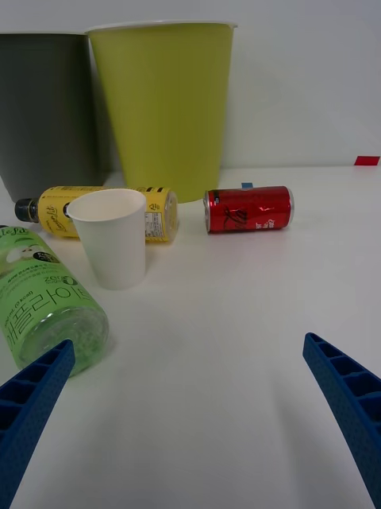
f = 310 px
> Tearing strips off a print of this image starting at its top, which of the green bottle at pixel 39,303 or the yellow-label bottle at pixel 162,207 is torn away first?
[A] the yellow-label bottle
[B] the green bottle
[A]
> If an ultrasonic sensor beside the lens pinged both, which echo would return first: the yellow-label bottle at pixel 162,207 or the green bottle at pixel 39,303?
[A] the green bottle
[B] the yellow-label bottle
[A]
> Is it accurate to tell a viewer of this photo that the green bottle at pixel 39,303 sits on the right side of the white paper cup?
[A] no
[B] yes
[A]
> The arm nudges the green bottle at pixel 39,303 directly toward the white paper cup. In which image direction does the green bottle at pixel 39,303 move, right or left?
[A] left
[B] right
[B]
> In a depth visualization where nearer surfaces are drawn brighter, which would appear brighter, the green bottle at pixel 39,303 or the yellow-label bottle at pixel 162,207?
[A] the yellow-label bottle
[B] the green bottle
[B]
